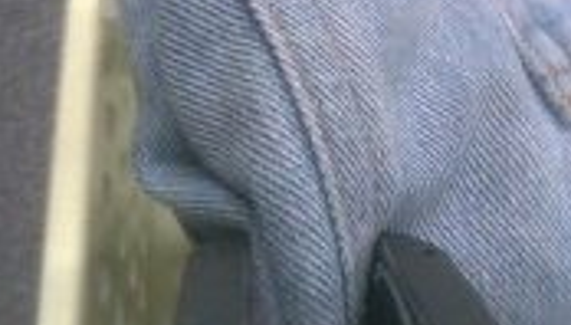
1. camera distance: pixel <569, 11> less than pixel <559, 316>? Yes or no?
no
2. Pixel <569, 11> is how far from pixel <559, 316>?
0.055 m
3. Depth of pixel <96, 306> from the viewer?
0.097 m
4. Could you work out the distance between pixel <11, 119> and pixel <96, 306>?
0.914 m
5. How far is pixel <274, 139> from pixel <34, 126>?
0.916 m
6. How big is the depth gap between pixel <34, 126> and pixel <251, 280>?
0.853 m
